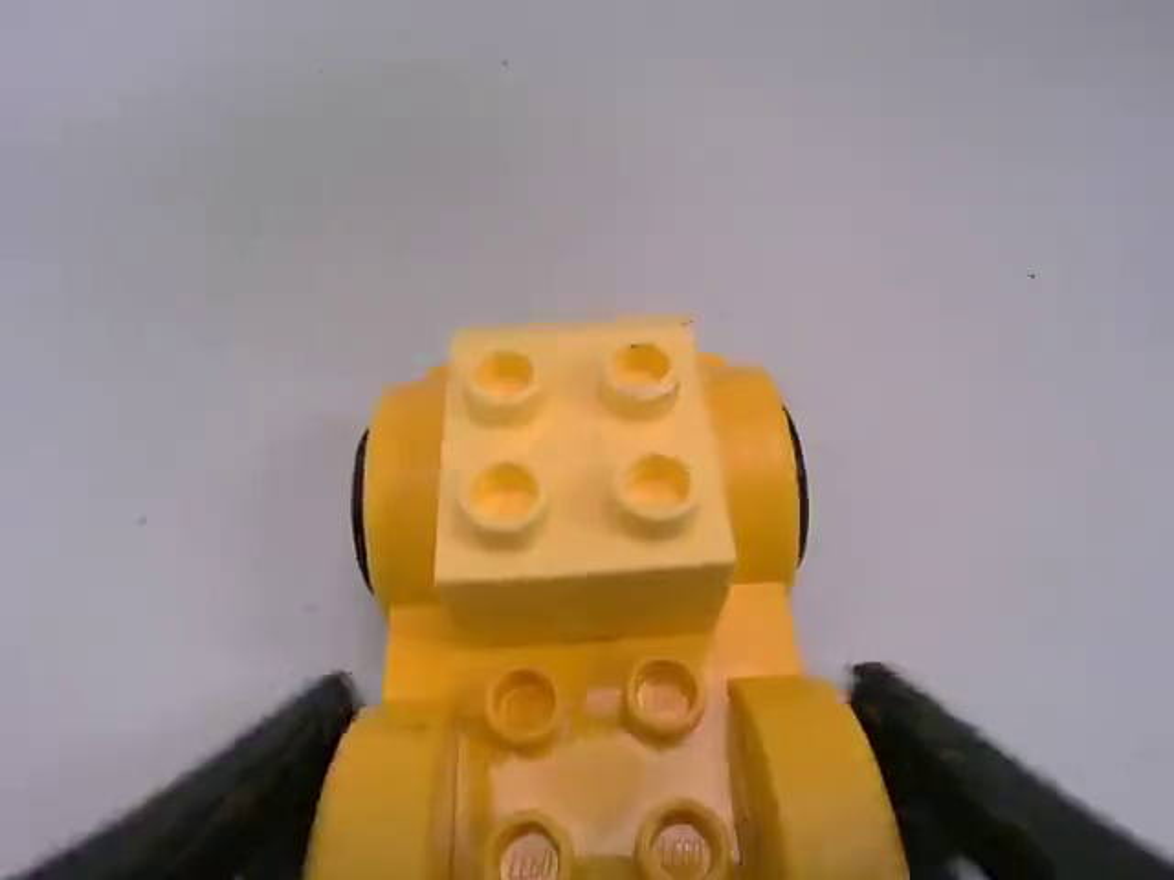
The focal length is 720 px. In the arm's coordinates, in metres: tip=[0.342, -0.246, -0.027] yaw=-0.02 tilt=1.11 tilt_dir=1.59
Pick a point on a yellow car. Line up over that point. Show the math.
Yellow car: pixel (598, 780)
Going straight down, the gripper lands at: (606, 706)
Offset right in the image ≈ 0.000 m
Offset up in the image ≈ -0.011 m
Image right, in the arm's axes = (cos(yaw), sin(yaw)) = (cos(-0.02), sin(-0.02)) = (1.000, -0.020)
Image up, in the arm's axes = (-sin(yaw), cos(yaw)) = (0.020, 1.000)
Move = offset right · image right + offset up · image up = 0.000 · (1.000, -0.020) + (-0.011) · (0.020, 1.000) = (0.000, -0.011) m
Goal = tip + move = (0.342, -0.246) + (0.000, -0.011) = (0.342, -0.257) m
Distance to move = √(0.000² + (-0.011)²) = 0.011 m
Already lined up (within 0.02 m)? 0.011 < 0.02, so yes
